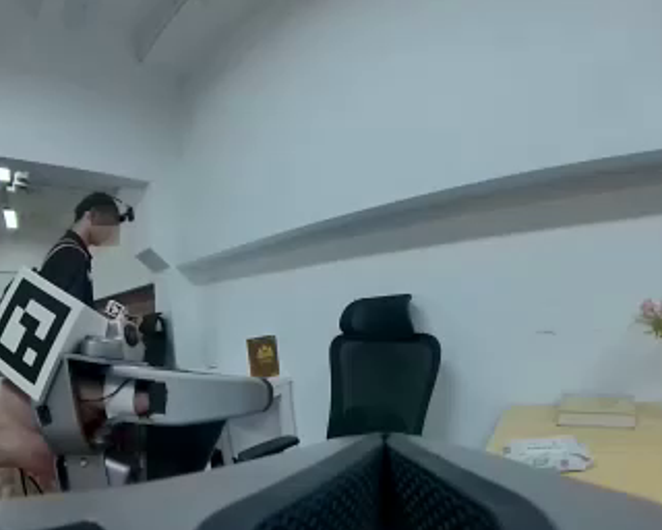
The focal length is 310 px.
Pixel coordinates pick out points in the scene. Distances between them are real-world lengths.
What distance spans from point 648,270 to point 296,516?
114.3 centimetres

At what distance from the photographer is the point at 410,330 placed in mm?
1070

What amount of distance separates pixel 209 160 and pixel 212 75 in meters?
0.761

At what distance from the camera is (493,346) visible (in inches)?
38.63

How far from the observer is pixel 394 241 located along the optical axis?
1.276 m

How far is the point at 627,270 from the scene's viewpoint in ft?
2.311

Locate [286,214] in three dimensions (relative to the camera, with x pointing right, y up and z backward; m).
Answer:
(-0.210, 0.236, -1.477)

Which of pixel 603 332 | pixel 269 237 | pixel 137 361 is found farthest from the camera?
pixel 269 237

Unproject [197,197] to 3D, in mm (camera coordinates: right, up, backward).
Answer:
(-911, 457, -2107)

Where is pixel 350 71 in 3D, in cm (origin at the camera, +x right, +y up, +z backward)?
(6.1, 86.4, -129.3)

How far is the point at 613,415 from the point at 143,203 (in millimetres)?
2981

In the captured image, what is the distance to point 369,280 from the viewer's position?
4.426 feet

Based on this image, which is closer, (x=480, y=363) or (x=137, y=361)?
(x=137, y=361)

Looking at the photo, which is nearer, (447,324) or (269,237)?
(447,324)

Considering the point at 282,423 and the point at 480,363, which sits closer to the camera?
the point at 480,363

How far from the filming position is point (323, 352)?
150.4 centimetres

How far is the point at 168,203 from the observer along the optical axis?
2335 millimetres

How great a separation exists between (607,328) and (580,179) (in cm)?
50.5

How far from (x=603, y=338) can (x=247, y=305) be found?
1.818 meters

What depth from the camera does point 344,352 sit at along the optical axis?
4.238 ft

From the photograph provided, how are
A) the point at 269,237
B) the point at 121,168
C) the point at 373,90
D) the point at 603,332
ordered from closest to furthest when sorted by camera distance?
the point at 603,332 < the point at 373,90 < the point at 269,237 < the point at 121,168

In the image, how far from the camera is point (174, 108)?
243.9cm

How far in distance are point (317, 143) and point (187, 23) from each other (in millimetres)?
1699
